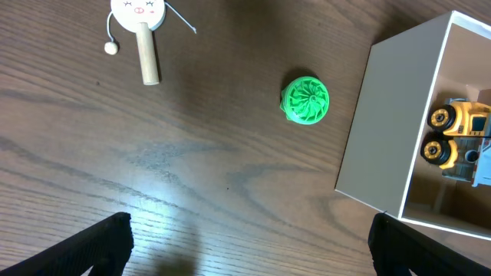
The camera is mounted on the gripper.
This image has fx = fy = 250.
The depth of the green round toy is 0.26 metres.
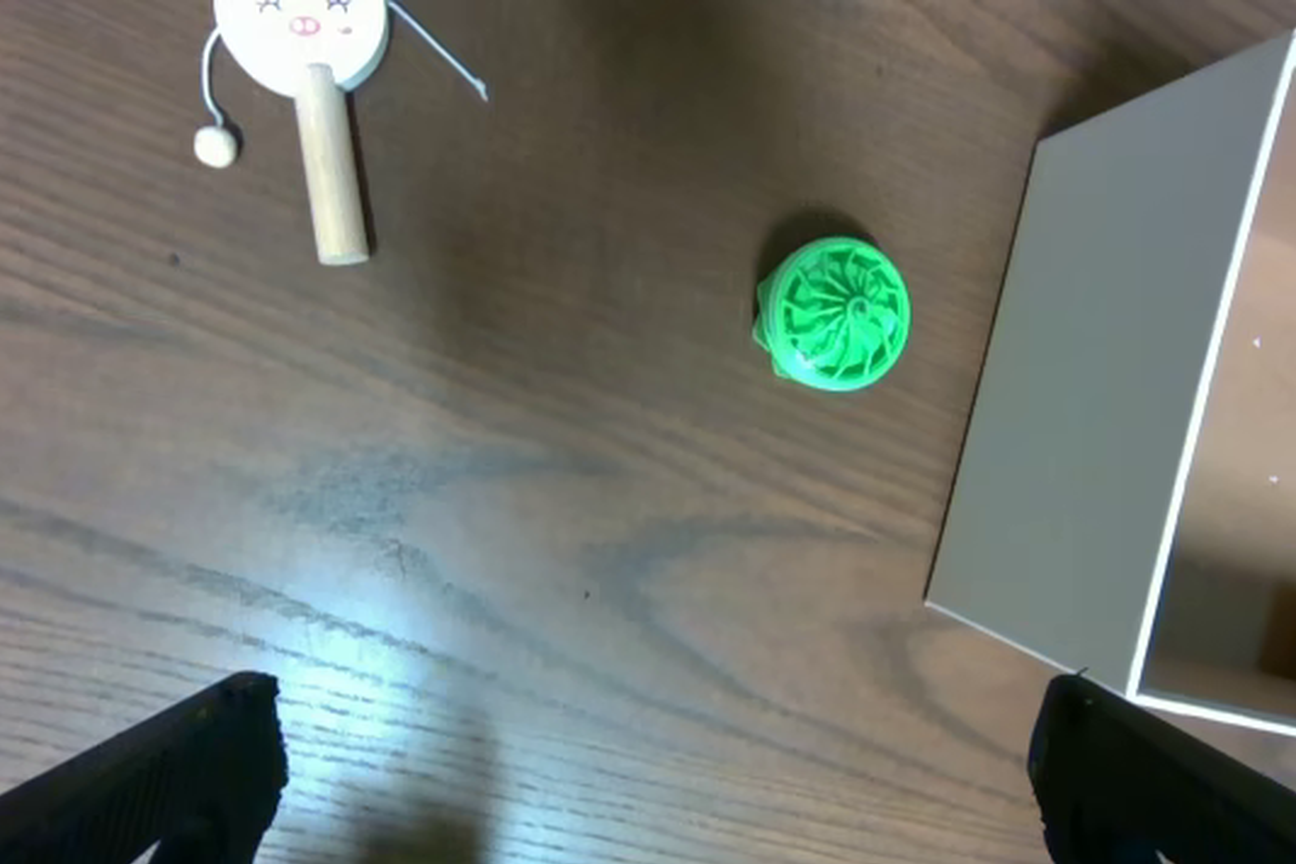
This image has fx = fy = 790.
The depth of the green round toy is 0.26 metres.
